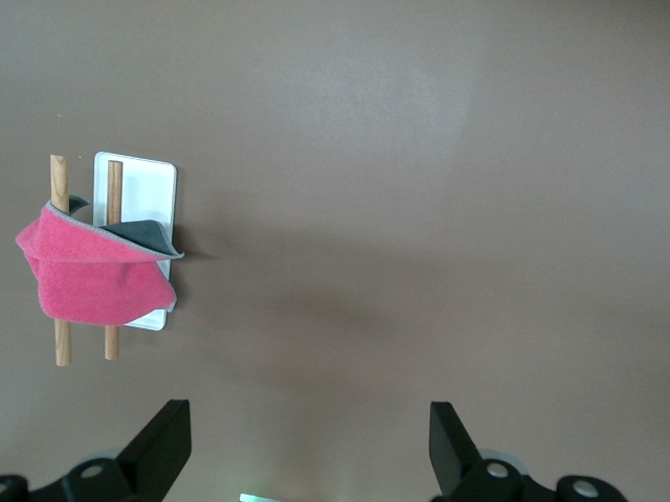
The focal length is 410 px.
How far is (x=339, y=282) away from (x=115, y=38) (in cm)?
42.4

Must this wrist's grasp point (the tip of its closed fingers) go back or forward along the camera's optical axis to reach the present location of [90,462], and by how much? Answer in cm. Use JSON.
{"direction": "back", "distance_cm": 5.9}

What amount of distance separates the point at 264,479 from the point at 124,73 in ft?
2.07

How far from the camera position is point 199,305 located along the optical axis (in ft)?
1.92

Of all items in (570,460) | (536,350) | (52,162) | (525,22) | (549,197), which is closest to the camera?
(52,162)

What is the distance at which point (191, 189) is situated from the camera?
54.5 centimetres

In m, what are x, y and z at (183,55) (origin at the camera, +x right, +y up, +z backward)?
(-0.194, 0.251, -0.505)

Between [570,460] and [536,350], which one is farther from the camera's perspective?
[570,460]

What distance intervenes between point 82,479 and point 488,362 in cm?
58.1

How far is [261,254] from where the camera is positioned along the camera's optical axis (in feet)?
1.85

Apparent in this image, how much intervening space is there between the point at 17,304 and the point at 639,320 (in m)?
0.90

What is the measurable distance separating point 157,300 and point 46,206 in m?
0.16

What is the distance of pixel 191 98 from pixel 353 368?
43.4 centimetres

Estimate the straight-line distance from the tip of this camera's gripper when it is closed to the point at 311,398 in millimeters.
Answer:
480

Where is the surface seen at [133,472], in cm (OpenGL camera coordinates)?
(-5.7, -6.0, -11.2)

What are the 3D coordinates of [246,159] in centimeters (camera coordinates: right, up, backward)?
(-12.1, 12.7, -53.3)

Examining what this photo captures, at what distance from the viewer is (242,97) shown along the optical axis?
1.689 feet

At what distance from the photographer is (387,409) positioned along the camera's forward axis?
618 millimetres

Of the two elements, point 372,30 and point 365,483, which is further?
point 365,483

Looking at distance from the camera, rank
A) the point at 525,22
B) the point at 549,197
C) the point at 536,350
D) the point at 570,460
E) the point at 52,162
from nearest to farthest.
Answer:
the point at 52,162, the point at 525,22, the point at 549,197, the point at 536,350, the point at 570,460

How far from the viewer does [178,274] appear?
57.4cm

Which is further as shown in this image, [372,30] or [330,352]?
[330,352]

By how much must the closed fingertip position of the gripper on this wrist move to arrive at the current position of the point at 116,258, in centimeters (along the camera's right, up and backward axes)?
(-23.0, 5.9, -27.4)

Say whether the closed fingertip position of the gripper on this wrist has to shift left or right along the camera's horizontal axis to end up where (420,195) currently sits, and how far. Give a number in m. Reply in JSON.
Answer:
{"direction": "right", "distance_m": 0.119}

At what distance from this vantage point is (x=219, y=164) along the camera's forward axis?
1.758 ft

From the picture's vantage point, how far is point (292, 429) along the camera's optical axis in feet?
2.07

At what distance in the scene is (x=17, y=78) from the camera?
516 millimetres
